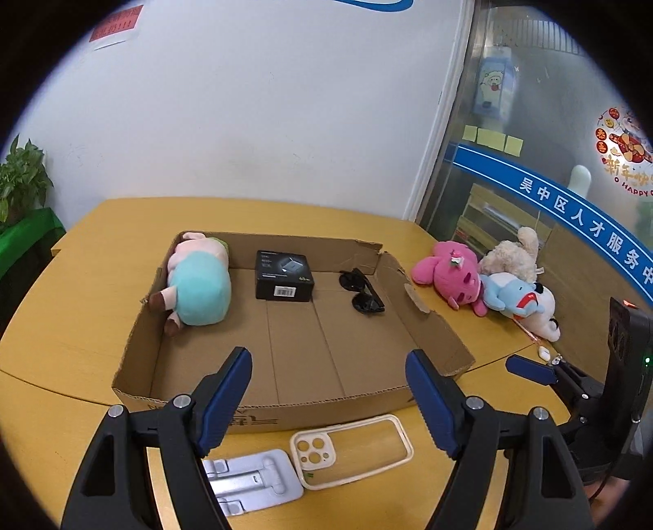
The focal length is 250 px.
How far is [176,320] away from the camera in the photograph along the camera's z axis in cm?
29.2

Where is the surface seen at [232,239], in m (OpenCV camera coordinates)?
(-0.184, -0.082, 0.456)

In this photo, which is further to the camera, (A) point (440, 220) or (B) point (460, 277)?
(A) point (440, 220)

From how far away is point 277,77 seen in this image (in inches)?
24.05

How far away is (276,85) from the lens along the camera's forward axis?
62.9cm

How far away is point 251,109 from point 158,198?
451mm

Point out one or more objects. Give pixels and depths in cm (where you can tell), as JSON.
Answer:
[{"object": "plush", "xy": [196, 285], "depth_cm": 29.5}, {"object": "box", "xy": [261, 412], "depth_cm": 20.4}, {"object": "table", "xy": [82, 347]}, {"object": "case", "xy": [350, 448], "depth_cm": 25.9}]

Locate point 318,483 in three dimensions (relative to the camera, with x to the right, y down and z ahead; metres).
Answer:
(-0.010, 0.225, 0.213)

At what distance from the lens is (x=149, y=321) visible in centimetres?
25.6

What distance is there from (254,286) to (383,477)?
379mm

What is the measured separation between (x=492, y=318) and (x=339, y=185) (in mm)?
719

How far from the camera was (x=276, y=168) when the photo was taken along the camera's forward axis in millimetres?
817

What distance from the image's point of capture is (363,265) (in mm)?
578

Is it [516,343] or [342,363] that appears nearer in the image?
[342,363]

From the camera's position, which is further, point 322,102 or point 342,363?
point 322,102

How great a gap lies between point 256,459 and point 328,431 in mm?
97

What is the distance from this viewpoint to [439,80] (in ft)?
2.389

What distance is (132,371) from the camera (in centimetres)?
19.6
